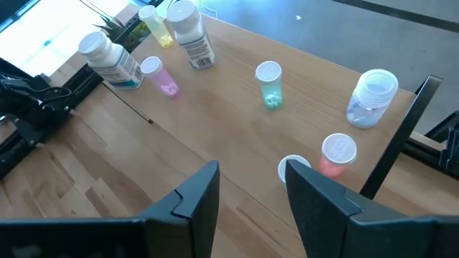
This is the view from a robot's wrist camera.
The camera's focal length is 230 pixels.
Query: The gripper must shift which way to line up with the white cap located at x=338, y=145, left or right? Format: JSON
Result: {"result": "right"}
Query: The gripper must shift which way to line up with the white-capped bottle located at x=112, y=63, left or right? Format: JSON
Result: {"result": "left"}
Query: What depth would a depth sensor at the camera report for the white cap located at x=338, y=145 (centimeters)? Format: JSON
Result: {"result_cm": 19.2}
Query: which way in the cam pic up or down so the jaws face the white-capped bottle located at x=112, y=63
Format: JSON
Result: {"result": "up"}
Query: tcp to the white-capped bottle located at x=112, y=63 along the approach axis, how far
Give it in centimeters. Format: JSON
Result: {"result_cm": 22.5}
